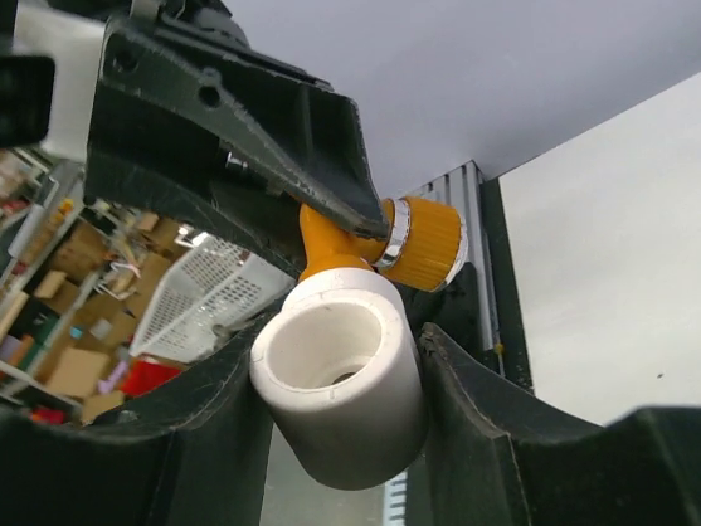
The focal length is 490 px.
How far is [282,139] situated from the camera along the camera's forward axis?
0.191 m

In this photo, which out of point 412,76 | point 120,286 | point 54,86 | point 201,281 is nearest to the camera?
point 54,86

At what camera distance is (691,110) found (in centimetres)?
51.8

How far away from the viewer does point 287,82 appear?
20.3cm

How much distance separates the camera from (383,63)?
2.133ft

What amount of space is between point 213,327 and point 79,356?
269.0 centimetres

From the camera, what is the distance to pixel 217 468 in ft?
0.269

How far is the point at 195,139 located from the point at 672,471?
20.7cm

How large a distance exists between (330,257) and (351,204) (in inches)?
1.09

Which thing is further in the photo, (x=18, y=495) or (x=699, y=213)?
(x=699, y=213)

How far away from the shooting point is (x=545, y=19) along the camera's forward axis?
58.7 centimetres

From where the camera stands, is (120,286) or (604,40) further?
(120,286)

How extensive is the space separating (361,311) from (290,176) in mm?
84

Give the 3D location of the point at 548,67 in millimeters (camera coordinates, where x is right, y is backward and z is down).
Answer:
(253, -627, -251)

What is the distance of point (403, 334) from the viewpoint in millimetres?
99

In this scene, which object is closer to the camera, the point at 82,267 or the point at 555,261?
the point at 555,261

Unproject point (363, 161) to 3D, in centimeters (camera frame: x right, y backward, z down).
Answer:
(0.5, -20.0, -4.1)

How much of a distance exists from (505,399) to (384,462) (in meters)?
0.032

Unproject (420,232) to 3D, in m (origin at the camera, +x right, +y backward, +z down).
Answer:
(0.028, -0.193, -0.012)

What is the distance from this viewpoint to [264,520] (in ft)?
1.857

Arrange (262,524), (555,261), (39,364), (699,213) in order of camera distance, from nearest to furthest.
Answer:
(699,213) < (555,261) < (262,524) < (39,364)

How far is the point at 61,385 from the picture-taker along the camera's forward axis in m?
3.001

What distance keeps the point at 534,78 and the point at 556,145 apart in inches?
4.38
